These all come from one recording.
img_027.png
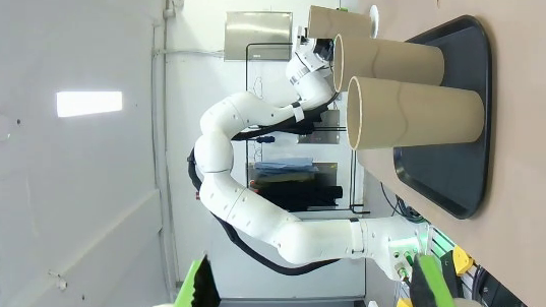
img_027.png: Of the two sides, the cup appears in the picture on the right.
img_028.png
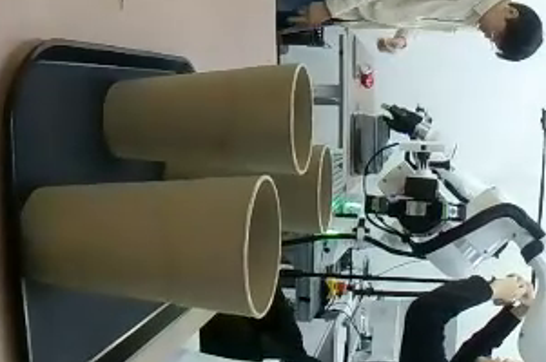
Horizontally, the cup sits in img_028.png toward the left.
